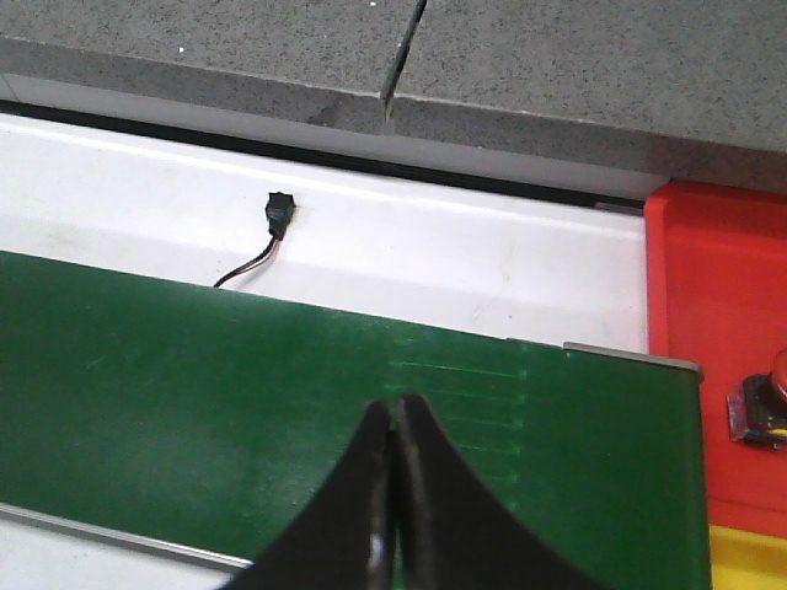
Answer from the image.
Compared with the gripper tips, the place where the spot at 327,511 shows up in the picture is lower.
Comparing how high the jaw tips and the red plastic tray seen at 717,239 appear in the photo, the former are lower.
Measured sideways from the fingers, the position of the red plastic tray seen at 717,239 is 25.2 cm right.
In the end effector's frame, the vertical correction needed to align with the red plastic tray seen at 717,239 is 6.7 cm down.
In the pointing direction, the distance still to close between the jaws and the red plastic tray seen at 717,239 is 36.5 cm.
